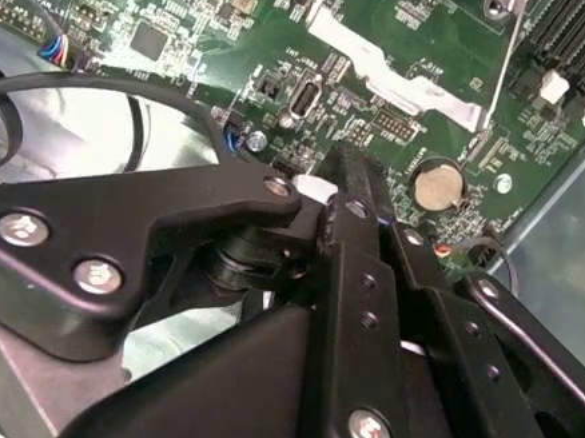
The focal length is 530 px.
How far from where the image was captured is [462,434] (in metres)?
0.076

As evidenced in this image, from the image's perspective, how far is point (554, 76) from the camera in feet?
0.585

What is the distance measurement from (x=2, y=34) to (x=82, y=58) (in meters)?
0.038

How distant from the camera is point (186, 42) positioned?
0.638 feet

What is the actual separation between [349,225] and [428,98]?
10.6cm

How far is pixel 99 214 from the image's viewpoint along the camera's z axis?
8.0cm

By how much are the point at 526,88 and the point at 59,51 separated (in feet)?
0.557

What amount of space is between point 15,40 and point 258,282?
6.39 inches

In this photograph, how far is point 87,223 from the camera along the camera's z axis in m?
0.078

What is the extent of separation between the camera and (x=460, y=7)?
18.6 centimetres

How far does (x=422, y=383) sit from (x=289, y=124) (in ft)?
0.421

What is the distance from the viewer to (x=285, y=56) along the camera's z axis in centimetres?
19.6

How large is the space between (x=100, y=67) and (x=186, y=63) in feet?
0.106

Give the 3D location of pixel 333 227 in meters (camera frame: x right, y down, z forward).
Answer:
(0.009, 0.002, 0.111)

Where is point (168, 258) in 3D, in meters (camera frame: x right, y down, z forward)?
(-0.023, 0.007, 0.099)

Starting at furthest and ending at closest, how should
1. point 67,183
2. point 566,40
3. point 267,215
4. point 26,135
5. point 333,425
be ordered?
point 26,135, point 566,40, point 267,215, point 67,183, point 333,425

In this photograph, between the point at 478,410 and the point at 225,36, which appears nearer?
the point at 478,410

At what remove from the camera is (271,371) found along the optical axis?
0.074 meters

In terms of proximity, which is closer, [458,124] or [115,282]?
[115,282]

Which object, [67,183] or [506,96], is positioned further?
[506,96]

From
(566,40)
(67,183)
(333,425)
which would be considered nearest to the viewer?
(333,425)

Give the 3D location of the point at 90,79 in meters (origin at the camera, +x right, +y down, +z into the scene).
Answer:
(-0.074, -0.051, 0.193)

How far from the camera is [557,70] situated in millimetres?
183
